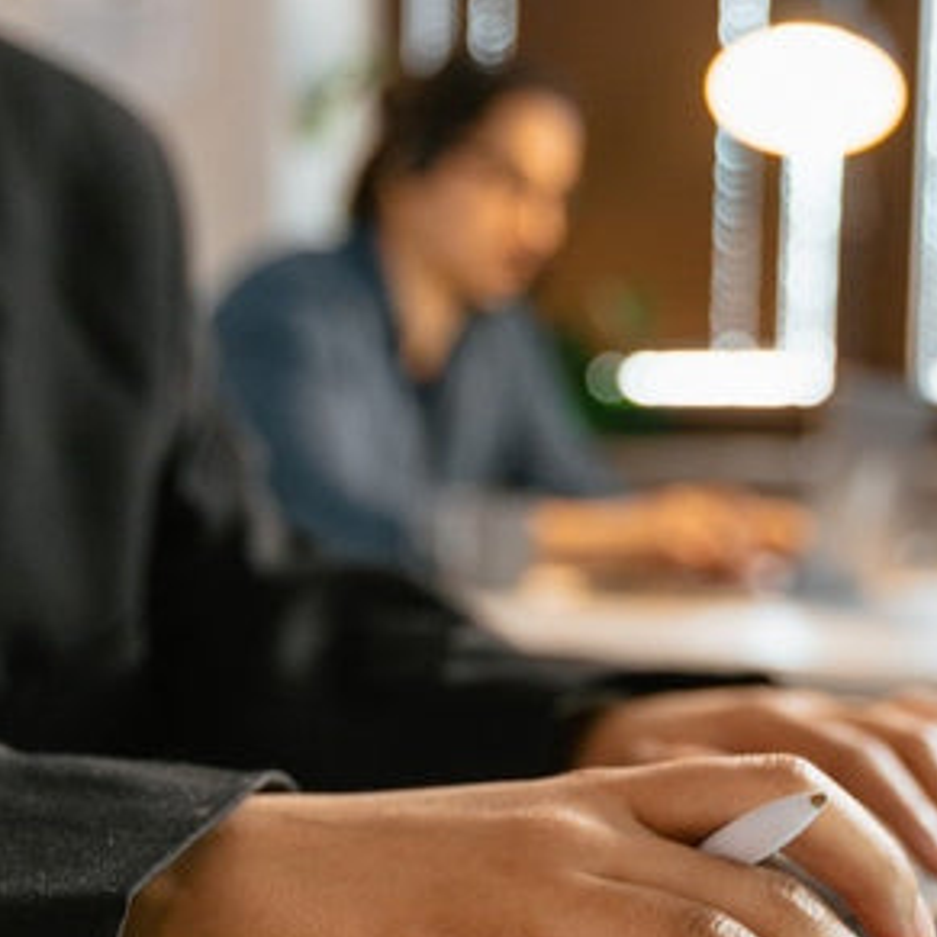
At what distance from the camera does the denim shirt near (388, 416) appear? Answer: ~3.64 meters
i need the depth for point (62, 623) Answer: ~1.73 meters
What distance is point (349, 896) from the camera at? Answer: ~1.16 meters
From the viewpoint of this shot, is point (458, 294) under 9 meters away? Answer: yes
Is point (606, 156) less than 3.4 meters from the camera? Answer: no
